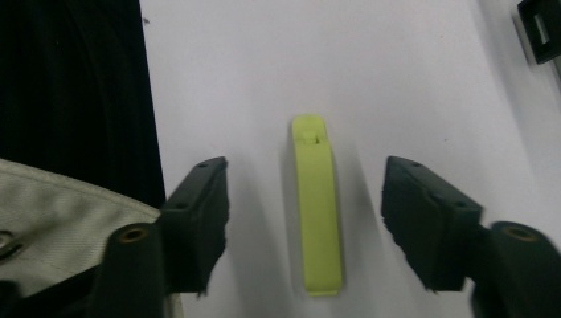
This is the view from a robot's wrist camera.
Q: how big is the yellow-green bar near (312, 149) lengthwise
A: 7 centimetres.
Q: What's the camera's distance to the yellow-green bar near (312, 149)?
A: 11 centimetres.
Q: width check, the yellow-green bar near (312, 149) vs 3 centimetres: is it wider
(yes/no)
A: No.
